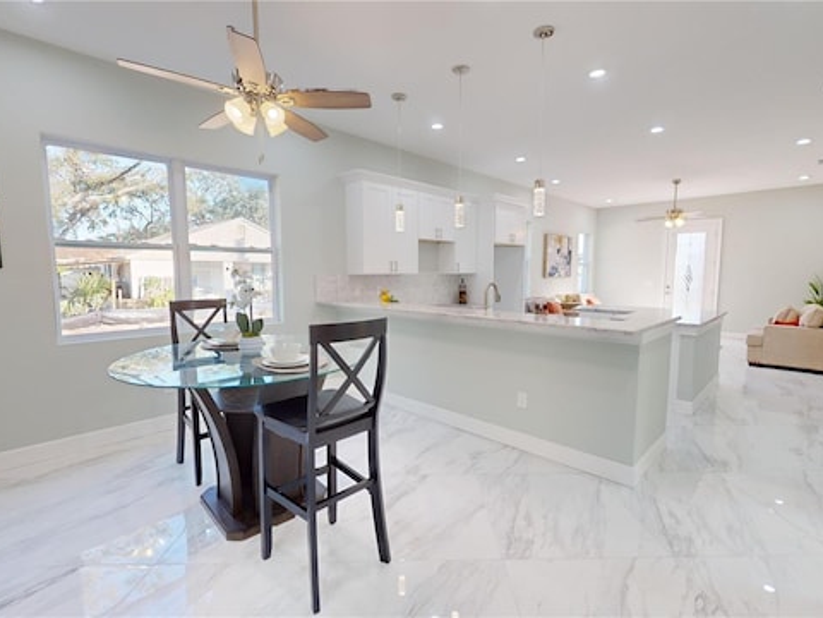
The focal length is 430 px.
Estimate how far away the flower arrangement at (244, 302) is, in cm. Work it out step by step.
Edges: (237, 267), (251, 337)
Real size: about 39.3 cm
Size in the image = sqrt((251 - 237)^2 + (337 - 267)^2) = 71 px
Distance from the camera = focal length * real size / size in the image = 430 * 39.3 / 71 = 238.0 cm
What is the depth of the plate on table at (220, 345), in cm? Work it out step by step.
Edges: (201, 343), (239, 346)
Real size: about 21.7 cm
Size in the image = sqrt((239 - 201)^2 + (346 - 343)^2) = 38 px
Distance from the camera = focal length * real size / size in the image = 430 * 21.7 / 38 = 245.6 cm
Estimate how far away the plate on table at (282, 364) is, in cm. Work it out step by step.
Edges: (261, 364), (309, 360)
Real size: about 21.9 cm
Size in the image = sqrt((309 - 261)^2 + (364 - 360)^2) = 48 px
Distance from the camera = focal length * real size / size in the image = 430 * 21.9 / 48 = 196.2 cm
